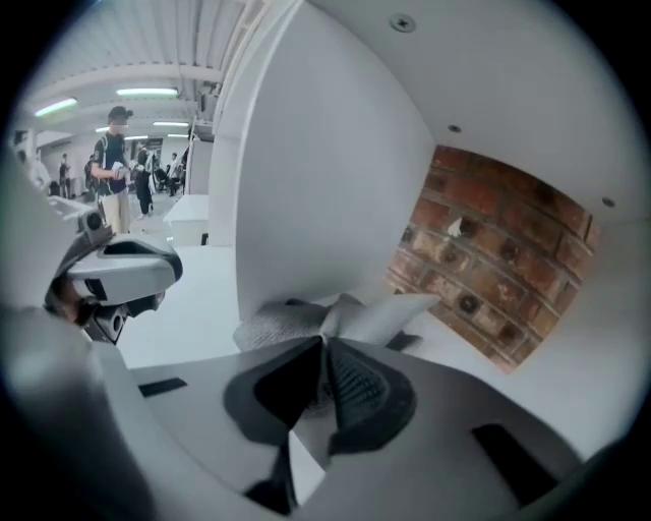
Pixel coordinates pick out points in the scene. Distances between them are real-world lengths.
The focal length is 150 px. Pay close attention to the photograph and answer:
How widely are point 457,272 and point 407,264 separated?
100mm

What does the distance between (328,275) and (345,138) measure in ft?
0.382

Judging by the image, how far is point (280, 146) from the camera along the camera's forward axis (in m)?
0.068

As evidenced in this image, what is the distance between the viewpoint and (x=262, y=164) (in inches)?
2.69

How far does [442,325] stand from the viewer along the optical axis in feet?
0.594

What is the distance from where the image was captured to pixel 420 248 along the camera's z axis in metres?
0.278

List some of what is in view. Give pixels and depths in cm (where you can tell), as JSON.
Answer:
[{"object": "grey cloth", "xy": [290, 325]}, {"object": "upright divider", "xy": [306, 174], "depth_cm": 8.6}]

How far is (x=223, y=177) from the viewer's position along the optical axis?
53.6 cm

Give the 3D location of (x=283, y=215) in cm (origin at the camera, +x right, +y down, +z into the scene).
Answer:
(-2.7, -2.7, 9.1)

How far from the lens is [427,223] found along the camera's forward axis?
261mm

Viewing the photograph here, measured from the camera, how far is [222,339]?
31.0 cm

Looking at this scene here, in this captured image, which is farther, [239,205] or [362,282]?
[362,282]

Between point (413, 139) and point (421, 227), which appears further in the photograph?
point (421, 227)

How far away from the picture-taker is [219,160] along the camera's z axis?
19.22 inches

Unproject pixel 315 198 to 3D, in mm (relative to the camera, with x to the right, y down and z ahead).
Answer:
(-8, -41, 99)

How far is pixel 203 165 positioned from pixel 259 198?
2.704m

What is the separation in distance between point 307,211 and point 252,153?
4.9 cm

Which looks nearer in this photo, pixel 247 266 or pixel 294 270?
pixel 247 266
